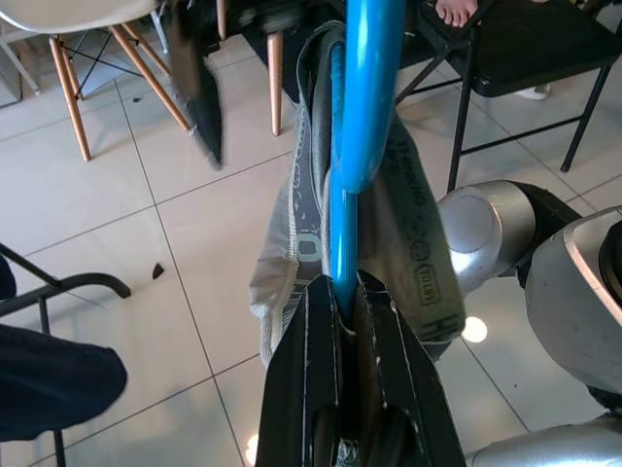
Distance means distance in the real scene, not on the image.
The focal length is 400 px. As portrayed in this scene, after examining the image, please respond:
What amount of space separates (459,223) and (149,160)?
112.8 cm

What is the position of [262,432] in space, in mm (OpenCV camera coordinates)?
(-8, 34, 64)

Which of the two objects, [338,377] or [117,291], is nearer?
[338,377]

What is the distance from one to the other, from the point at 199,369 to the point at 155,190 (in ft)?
1.83

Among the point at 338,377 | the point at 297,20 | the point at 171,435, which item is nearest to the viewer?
the point at 338,377

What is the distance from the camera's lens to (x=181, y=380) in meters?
0.90

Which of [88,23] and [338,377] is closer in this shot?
[338,377]

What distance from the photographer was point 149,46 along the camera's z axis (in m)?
1.28

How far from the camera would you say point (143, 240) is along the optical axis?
1.10 metres

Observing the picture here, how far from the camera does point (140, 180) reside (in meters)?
1.20

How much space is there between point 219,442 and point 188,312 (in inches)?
12.13

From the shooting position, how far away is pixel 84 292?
101.4 cm

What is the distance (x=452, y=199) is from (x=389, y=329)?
1.020 ft

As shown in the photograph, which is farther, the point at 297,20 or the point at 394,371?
the point at 297,20

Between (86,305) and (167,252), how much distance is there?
0.23 m

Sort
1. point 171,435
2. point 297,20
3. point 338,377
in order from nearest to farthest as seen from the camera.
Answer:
point 338,377 < point 297,20 < point 171,435

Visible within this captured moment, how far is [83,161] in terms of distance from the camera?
4.128ft

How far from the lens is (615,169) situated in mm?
1141

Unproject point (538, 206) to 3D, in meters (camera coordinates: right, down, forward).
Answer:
(0.193, -0.016, 0.328)

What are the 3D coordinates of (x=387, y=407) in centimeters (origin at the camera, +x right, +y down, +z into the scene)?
(1.2, 2.9, 6.3)

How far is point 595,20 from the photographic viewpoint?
3.003ft

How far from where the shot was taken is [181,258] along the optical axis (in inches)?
41.83

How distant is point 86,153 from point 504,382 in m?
1.34
